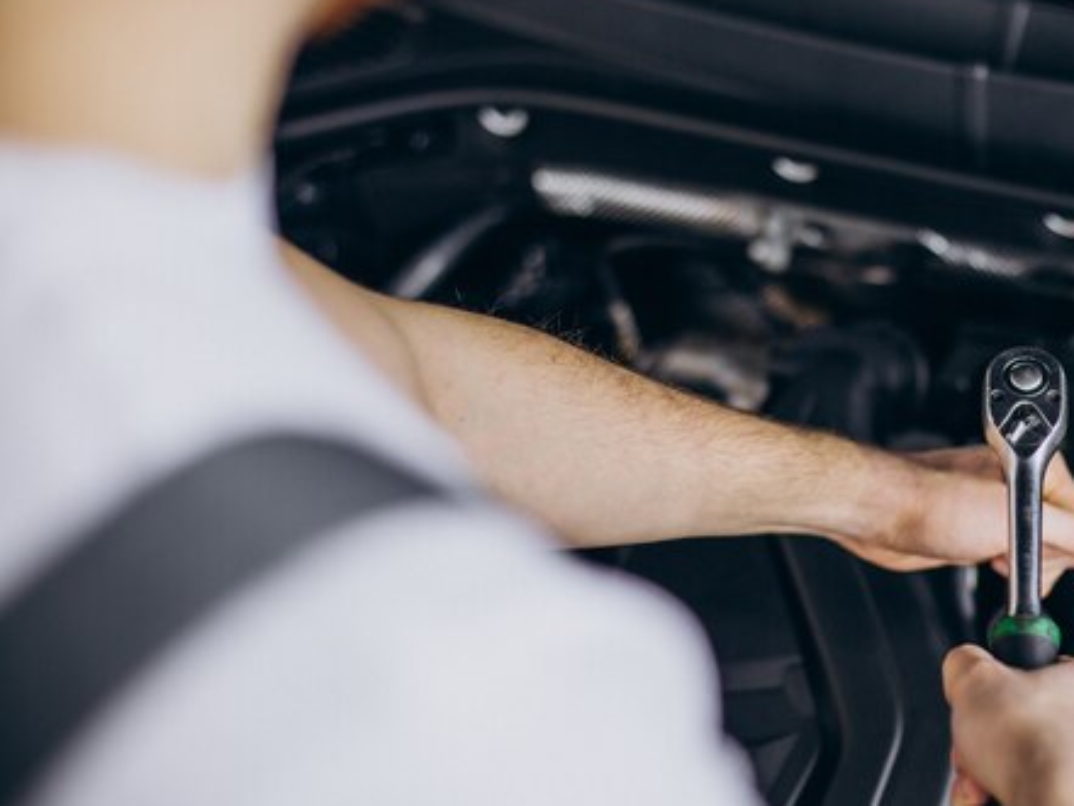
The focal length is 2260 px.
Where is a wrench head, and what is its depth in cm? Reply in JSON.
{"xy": [1026, 405], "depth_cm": 112.2}
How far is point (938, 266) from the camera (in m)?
1.397
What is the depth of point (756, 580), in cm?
128.8
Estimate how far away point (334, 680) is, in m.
0.778
